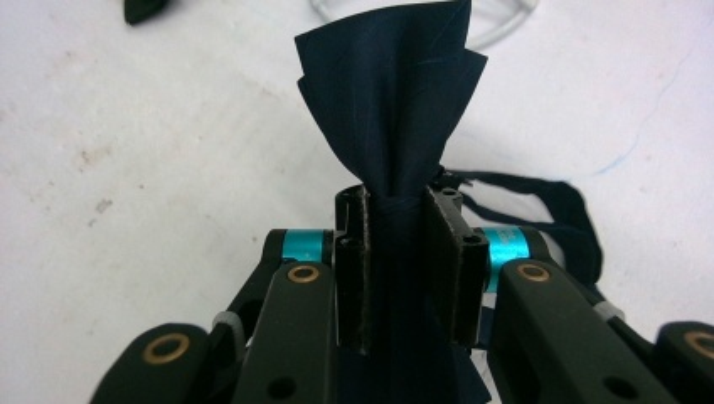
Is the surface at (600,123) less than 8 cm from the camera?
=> No
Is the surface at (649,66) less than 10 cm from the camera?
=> No
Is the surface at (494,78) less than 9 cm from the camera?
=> No
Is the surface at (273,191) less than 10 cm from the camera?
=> No
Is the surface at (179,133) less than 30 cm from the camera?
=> Yes
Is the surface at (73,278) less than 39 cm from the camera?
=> Yes
